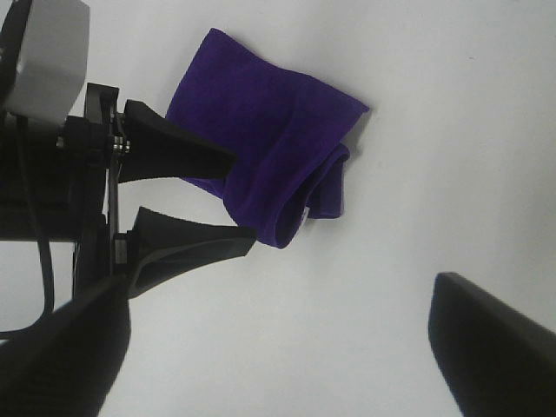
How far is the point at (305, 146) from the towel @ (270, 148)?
I'd say 0.032 metres.
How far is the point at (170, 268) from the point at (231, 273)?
I'd say 0.170 metres.
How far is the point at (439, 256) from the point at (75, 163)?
I'd say 0.282 metres.
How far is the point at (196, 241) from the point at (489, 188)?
I'd say 0.248 metres.
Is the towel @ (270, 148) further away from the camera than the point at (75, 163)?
yep
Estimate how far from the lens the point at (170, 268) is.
About 0.235 metres from the camera.
